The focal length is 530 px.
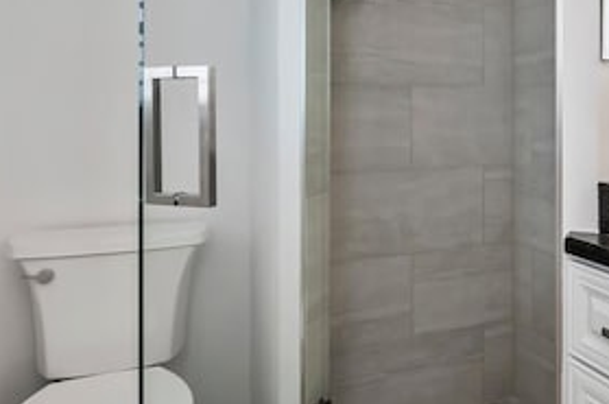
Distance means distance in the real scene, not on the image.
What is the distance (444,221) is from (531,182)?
364 mm

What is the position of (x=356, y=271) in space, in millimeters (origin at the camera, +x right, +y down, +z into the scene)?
(211, 237, 1980)

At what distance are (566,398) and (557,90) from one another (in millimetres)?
673

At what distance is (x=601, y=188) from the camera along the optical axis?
3.46ft

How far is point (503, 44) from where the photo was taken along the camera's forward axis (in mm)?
1892

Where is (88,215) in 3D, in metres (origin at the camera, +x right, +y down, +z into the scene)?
(-0.62, 0.01, 1.84)

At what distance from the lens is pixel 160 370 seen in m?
1.19

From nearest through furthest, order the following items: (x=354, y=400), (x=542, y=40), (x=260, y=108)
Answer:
(x=260, y=108)
(x=542, y=40)
(x=354, y=400)

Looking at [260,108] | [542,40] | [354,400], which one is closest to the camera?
[260,108]

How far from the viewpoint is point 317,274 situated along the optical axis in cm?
164

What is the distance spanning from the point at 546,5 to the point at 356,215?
3.36 feet

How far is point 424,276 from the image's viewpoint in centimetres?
201

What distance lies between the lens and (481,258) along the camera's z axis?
203 cm

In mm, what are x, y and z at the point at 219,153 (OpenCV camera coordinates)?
(-168, -116, 1223)

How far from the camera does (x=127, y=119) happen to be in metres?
1.80

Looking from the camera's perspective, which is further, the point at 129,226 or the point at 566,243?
the point at 129,226

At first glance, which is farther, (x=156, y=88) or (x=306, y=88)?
(x=306, y=88)

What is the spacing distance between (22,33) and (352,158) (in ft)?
3.48

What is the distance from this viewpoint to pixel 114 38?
5.74 feet

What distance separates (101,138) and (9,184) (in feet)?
0.88

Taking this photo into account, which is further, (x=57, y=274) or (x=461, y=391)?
(x=461, y=391)

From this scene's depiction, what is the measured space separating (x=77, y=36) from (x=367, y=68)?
2.95ft

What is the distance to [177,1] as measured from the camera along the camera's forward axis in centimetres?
106
